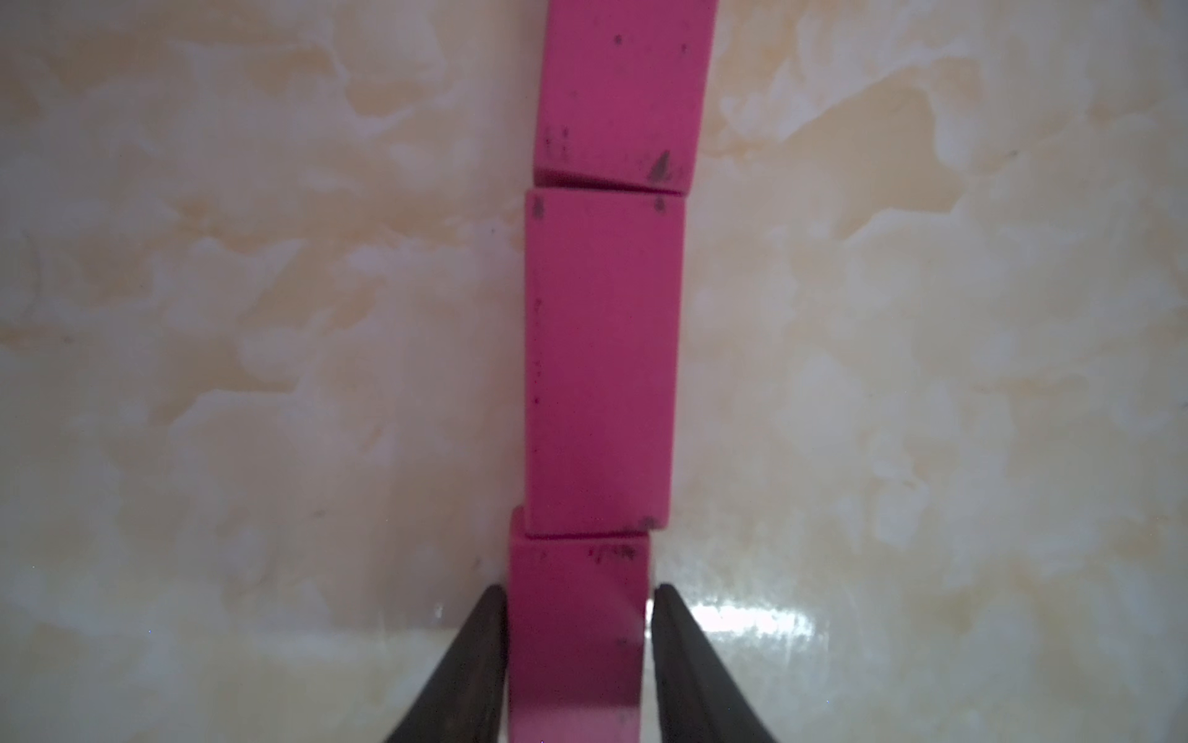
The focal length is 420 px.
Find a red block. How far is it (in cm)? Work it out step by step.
Position in the image: (575, 581)
Edge pixels: (509, 625), (644, 625)
Size in pixels = 644 - 509 = 135 px
True size ≈ 2.6 cm
Depth = focal length * true size / size in pixels = 420 * 2.6 / 135 = 8.1 cm
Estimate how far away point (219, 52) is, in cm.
7.5
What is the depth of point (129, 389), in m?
0.081
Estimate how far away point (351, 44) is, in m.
0.077
